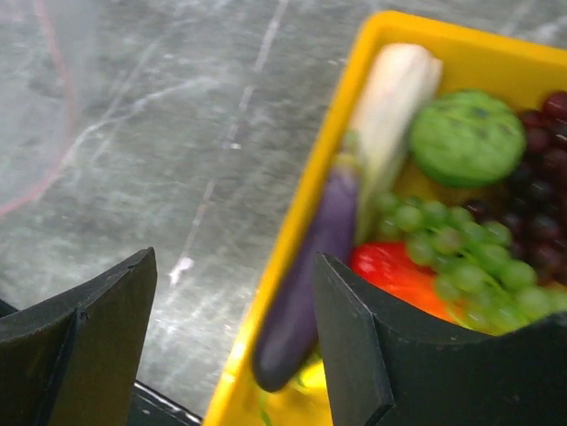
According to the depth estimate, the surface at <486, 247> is 28 centimeters from the camera.
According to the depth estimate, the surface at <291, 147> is 38 centimeters from the camera.
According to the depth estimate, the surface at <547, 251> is 28 centimeters from the camera.
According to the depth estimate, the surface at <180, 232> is 39 centimeters from the camera.
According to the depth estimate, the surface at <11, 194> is 44 centimeters from the camera.
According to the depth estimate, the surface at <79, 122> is 43 centimeters from the camera.
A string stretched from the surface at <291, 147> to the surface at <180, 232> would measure 14 centimeters.
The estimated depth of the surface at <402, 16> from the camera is 31 centimeters.
